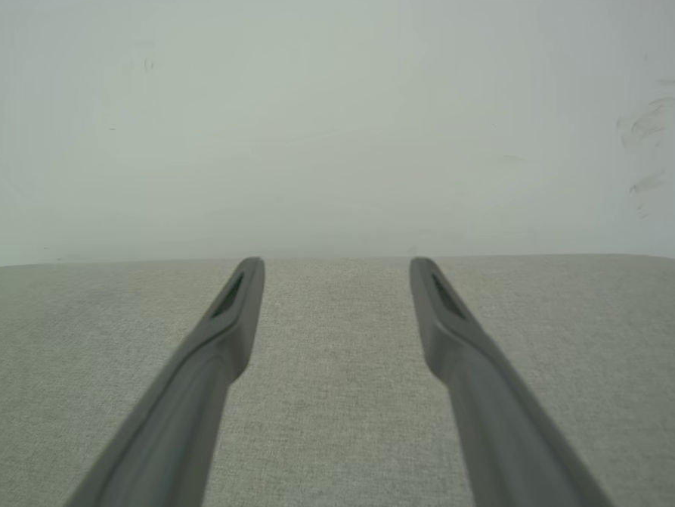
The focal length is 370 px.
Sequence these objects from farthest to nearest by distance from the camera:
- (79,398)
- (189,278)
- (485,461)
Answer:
1. (189,278)
2. (79,398)
3. (485,461)

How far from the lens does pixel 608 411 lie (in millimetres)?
240

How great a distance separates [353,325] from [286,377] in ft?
0.264

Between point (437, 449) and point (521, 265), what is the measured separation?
263mm

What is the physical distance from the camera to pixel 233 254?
70.6 centimetres

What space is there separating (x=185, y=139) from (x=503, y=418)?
658mm

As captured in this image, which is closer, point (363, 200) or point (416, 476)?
point (416, 476)

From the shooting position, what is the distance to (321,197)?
63.0 centimetres

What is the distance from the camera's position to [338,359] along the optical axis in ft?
0.980

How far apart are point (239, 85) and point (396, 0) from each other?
255mm

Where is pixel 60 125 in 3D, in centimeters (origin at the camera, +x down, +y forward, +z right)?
(-22.7, 63.7, -49.2)

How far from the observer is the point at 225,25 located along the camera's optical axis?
528mm

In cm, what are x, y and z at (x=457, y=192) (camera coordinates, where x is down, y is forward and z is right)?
(-9.7, 59.3, 19.1)

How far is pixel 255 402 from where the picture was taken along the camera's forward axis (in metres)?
0.265

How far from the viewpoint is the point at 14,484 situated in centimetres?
22.4

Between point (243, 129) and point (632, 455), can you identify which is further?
point (243, 129)

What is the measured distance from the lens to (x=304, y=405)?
0.855ft

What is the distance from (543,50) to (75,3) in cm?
69.0

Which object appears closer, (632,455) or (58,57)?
(632,455)

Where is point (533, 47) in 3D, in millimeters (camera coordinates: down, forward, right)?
(-276, 489, 262)

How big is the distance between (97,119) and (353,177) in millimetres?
454

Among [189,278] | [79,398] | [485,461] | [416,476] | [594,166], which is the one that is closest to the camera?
[485,461]

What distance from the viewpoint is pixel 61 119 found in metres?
0.631
